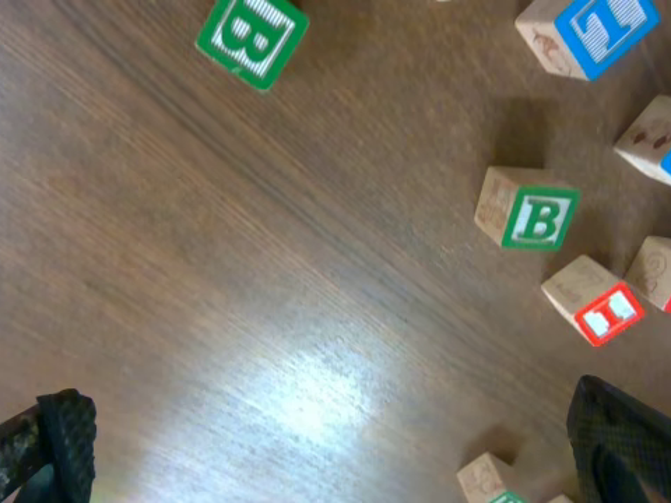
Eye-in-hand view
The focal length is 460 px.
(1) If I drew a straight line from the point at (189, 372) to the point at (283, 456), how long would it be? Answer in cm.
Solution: 9.2 centimetres
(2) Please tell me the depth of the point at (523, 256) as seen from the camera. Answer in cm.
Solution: 25.0 centimetres
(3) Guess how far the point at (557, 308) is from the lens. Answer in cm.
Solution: 27.0 centimetres
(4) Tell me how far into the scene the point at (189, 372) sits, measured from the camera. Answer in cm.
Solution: 25.7 centimetres
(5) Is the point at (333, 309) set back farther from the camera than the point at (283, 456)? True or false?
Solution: false
